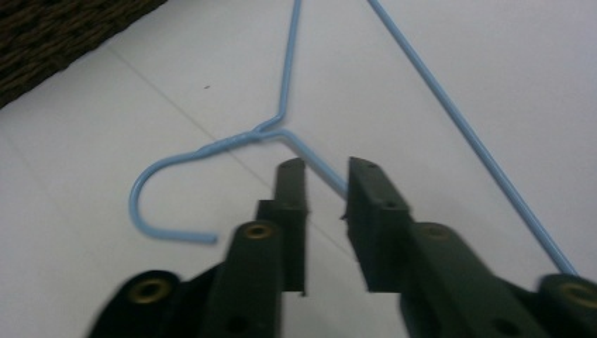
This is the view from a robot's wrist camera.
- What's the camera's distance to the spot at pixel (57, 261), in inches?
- 6.5 in.
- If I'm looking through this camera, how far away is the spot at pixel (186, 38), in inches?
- 9.2 in.
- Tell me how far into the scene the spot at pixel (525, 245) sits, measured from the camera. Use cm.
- 15.0 cm.
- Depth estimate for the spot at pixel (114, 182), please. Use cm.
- 18.4 cm.
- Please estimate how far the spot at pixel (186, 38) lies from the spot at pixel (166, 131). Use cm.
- 8.4 cm.
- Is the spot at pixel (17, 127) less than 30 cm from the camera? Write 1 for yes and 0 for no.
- 1
